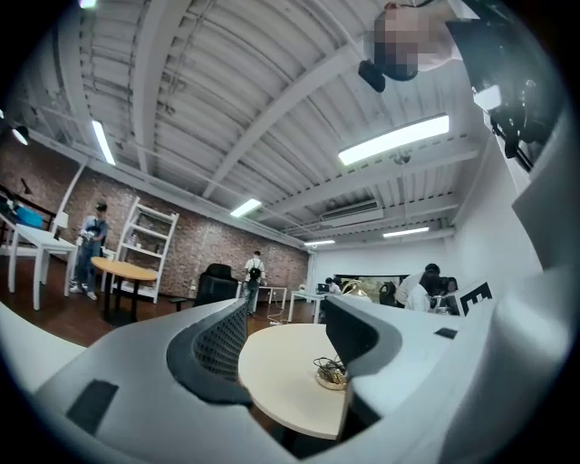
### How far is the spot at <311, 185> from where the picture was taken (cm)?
291.0 centimeters.

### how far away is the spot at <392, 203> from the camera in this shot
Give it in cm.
308.2 centimeters.

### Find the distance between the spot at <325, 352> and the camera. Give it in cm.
60.0 centimeters.

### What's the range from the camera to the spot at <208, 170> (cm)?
271.5 centimeters.

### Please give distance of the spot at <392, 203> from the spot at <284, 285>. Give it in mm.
4968 millimeters.

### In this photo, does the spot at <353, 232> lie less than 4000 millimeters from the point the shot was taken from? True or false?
False.

